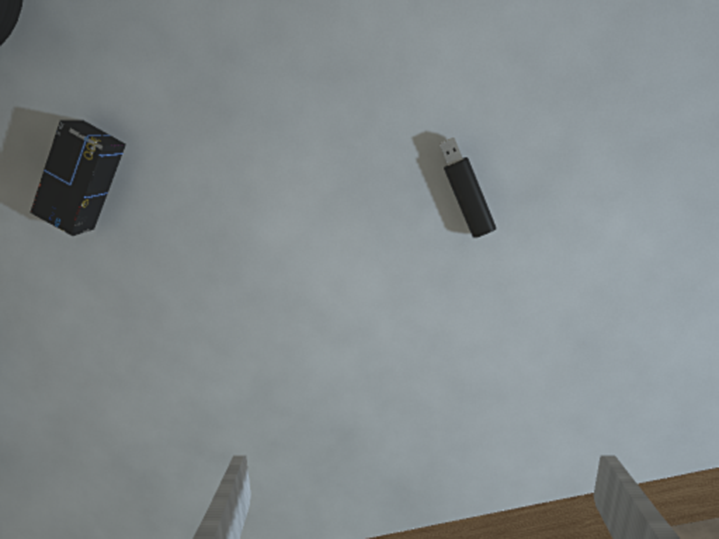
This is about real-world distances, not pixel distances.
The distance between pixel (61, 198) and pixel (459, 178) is 8.4 inches.
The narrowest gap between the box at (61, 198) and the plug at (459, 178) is 6.8 inches.
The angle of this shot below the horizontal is 72°.
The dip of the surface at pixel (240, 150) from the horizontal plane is 0°.
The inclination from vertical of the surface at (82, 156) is 90°.
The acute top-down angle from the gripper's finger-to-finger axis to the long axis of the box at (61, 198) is 60°.
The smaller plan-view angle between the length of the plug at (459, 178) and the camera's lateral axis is 65°.
